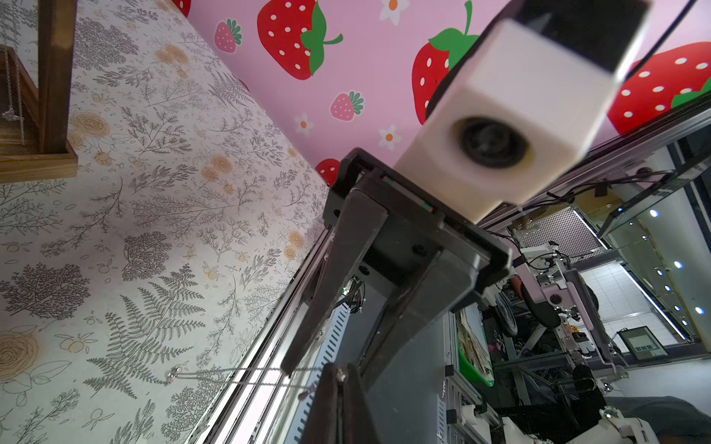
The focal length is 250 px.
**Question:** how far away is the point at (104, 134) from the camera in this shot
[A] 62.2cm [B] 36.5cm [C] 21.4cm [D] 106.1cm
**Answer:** B

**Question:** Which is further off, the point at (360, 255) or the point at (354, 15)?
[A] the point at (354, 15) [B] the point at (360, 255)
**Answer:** A

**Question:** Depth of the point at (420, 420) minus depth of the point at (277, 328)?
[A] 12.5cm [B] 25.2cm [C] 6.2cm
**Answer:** A

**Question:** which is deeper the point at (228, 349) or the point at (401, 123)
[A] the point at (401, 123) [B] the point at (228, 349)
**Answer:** A

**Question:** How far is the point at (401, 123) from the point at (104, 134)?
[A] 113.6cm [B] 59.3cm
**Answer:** B

